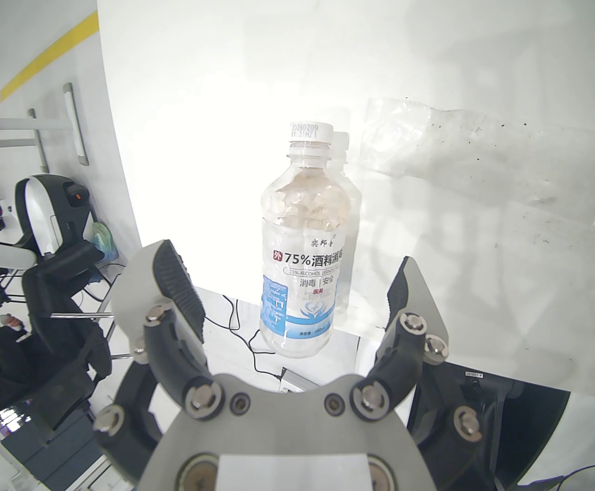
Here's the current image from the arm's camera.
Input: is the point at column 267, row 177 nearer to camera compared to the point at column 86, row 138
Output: yes
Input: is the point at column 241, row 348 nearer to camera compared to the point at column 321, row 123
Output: no
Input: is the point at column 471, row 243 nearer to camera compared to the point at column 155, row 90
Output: yes
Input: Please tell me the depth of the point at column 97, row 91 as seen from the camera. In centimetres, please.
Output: 112.0 centimetres
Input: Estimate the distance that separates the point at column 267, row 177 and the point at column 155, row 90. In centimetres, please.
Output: 16.4 centimetres
